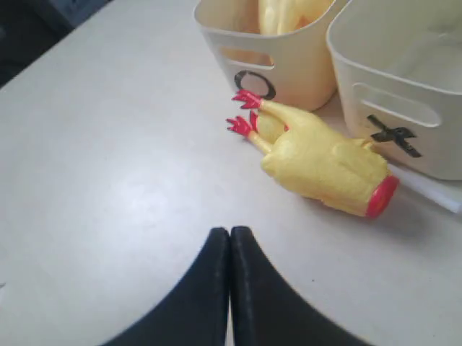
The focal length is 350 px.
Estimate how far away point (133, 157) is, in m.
0.541
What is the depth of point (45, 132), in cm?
65.2
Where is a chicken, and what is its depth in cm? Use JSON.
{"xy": [333, 169], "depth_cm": 33.8}
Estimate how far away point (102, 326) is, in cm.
40.2
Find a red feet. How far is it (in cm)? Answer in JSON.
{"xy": [253, 101], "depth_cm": 45.0}
